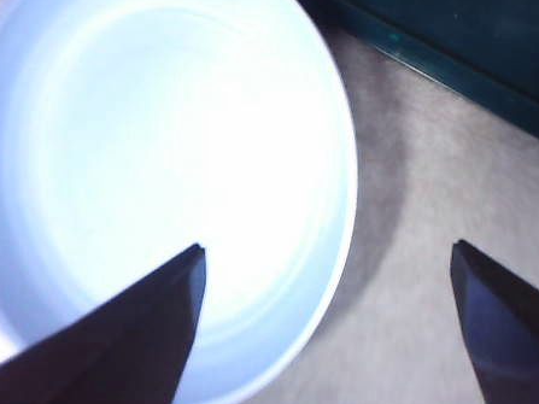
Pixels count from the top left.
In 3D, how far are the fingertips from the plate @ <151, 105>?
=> 6.3 inches
